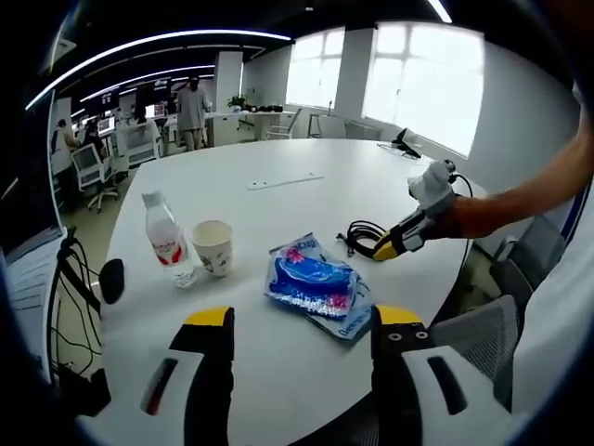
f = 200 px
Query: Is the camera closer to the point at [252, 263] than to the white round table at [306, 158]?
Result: Yes
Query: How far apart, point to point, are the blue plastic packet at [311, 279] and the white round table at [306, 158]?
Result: Around 28.3 inches
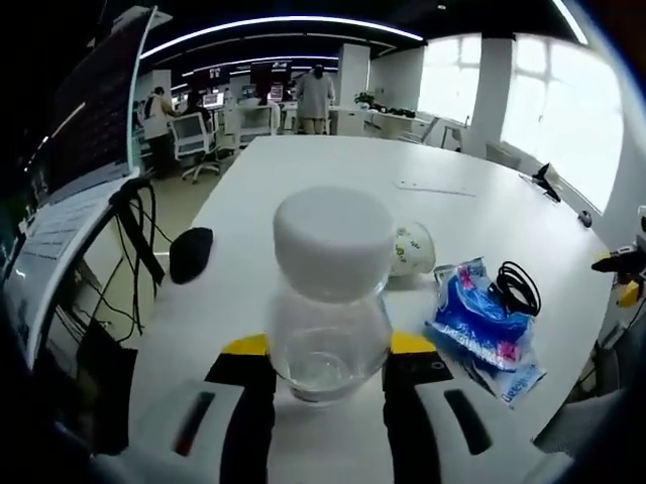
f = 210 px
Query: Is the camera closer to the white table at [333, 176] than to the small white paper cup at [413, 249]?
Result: No
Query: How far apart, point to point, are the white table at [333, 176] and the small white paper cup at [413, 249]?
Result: Around 13.4 inches
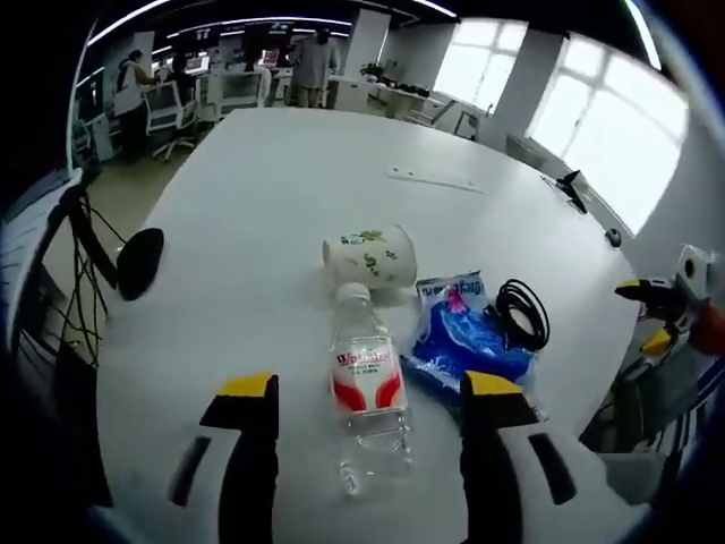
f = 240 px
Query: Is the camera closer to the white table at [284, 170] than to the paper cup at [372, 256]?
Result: No
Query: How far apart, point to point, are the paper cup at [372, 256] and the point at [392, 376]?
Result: Around 4.4 inches
